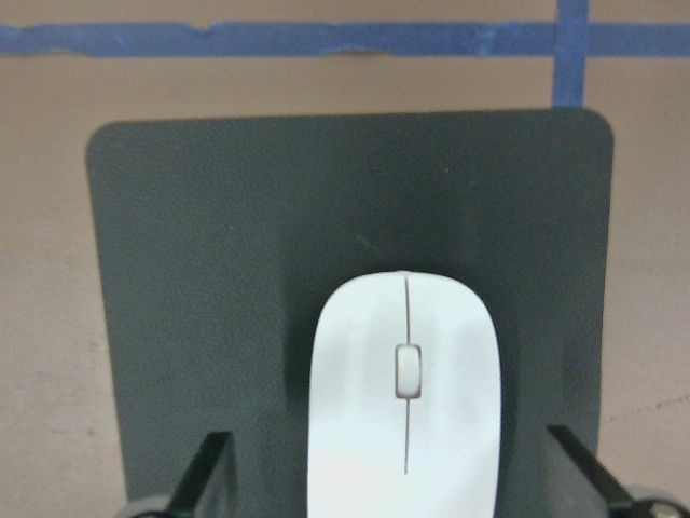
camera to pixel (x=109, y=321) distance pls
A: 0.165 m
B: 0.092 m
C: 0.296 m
A
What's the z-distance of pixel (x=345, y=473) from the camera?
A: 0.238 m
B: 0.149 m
B
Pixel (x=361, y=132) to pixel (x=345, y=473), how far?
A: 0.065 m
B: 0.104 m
B
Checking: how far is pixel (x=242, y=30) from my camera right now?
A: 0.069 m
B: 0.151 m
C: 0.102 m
B
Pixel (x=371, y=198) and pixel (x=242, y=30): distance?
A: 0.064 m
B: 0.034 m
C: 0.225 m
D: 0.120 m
A
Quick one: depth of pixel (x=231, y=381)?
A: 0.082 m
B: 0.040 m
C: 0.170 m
C
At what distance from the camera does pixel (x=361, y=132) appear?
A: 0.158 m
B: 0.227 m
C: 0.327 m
A
